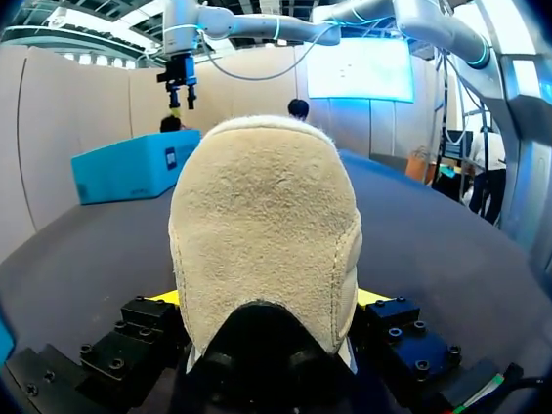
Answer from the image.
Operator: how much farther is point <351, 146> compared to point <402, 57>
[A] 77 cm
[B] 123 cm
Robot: A
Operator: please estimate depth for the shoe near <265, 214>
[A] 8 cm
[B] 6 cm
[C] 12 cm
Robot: B
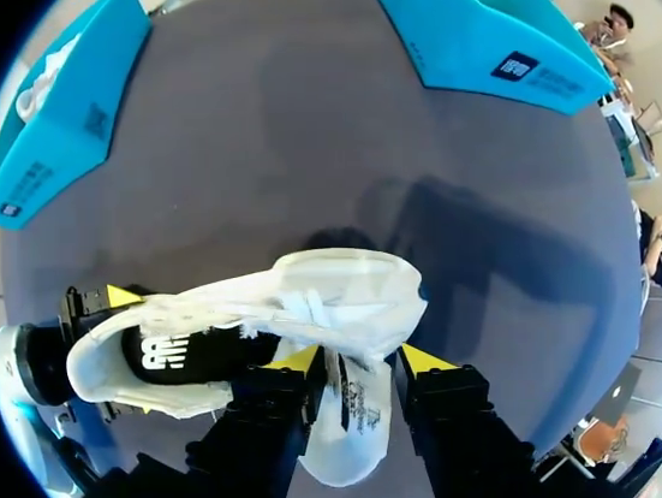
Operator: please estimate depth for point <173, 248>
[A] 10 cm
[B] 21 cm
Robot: B
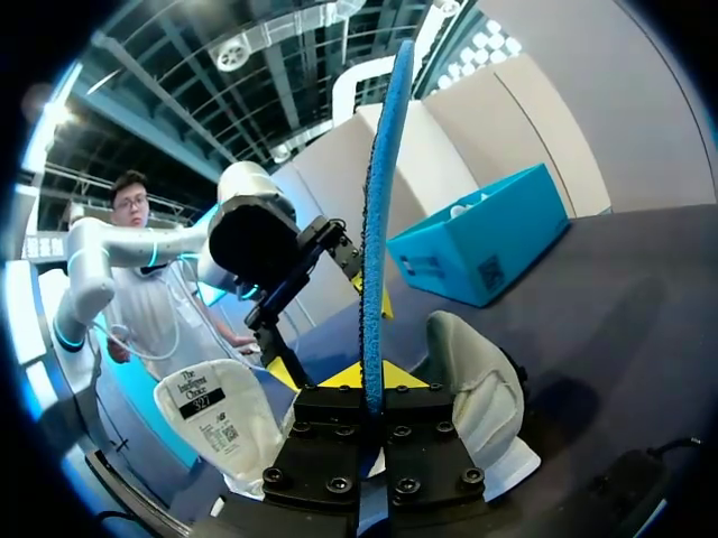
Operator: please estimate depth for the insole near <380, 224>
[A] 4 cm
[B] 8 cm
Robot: B
